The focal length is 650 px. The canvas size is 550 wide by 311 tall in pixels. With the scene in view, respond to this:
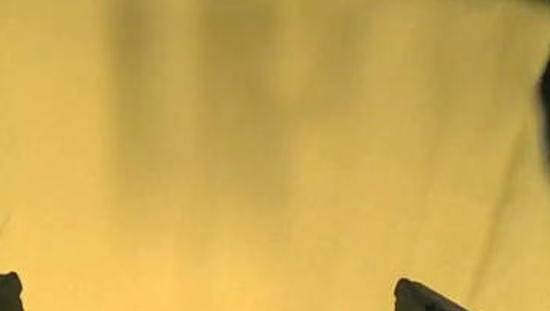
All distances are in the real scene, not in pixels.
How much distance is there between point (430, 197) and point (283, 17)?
3.27 inches

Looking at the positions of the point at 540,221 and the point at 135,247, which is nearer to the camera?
the point at 540,221

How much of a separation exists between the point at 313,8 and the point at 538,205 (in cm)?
10.4

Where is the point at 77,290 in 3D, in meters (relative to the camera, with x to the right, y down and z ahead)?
(-0.079, 0.054, 0.252)

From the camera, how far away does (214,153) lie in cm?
24.2

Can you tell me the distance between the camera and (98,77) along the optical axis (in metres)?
0.243

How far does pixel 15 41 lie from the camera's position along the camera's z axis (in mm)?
243

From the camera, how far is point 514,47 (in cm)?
22.6

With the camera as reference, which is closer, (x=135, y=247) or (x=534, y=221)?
(x=534, y=221)

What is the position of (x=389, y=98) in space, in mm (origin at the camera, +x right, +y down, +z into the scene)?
(40, -20, 234)

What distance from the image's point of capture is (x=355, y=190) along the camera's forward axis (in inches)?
9.31

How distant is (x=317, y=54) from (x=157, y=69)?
0.194 feet

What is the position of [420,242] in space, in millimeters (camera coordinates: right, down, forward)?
(52, 32, 235)

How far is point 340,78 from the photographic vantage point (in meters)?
0.236

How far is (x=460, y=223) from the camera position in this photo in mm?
231

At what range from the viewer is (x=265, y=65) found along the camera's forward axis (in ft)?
0.784

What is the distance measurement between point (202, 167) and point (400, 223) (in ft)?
0.247

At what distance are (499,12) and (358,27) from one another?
4.7 centimetres

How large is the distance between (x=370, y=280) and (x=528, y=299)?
0.055 meters

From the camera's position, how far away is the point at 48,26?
241mm
